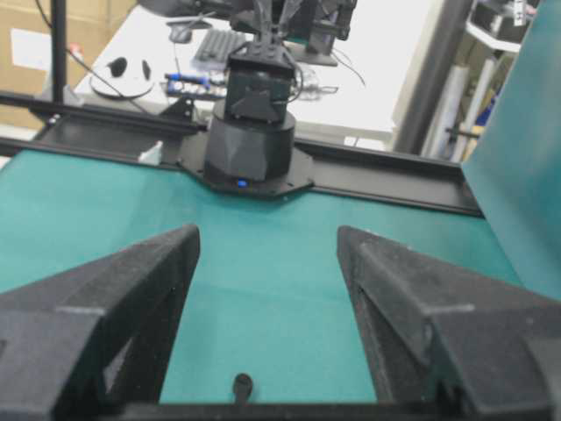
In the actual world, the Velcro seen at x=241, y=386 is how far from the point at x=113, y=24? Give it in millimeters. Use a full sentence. distance from the Velcro seen at x=241, y=386 to the point at x=113, y=24 is roughly 2174 mm
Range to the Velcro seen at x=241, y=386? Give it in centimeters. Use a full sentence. In this image, the depth of the Velcro seen at x=241, y=386 is roughly 49.1 cm.
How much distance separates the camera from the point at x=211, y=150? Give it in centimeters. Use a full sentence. The range from the camera to the point at x=211, y=150 is 82.8 cm.
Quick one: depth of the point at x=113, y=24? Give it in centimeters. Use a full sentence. The camera sees the point at x=113, y=24 at a depth of 234.2 cm.
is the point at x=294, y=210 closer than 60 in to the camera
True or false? true
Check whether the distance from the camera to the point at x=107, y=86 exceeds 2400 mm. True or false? false
